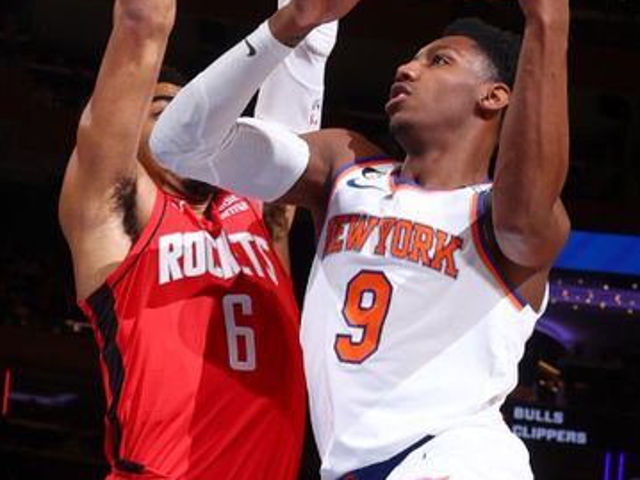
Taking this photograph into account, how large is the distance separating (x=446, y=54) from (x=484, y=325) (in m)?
0.89

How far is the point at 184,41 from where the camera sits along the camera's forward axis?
29938 millimetres

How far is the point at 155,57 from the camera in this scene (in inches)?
199

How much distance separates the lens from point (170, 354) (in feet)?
16.5

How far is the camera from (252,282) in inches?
203

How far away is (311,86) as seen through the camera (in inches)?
218

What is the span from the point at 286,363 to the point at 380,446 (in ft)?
2.21

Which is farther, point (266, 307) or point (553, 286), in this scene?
point (553, 286)

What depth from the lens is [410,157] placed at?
5.02 meters

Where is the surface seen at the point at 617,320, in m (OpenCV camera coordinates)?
(5.03, 1.36, 28.31)

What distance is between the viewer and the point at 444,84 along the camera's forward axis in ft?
16.3

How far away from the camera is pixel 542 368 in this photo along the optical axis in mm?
26412

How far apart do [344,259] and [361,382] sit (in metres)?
0.39

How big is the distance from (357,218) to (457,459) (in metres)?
0.82

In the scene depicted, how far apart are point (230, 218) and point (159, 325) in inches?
18.4

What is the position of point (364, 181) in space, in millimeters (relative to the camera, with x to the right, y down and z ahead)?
(131, -173, 4976)

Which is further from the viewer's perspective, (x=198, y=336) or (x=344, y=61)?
(x=344, y=61)

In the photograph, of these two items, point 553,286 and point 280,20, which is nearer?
point 280,20

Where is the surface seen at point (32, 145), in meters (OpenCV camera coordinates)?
(-4.70, -1.55, 28.20)

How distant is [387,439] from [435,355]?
0.27 metres

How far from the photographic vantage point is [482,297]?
4.65 m
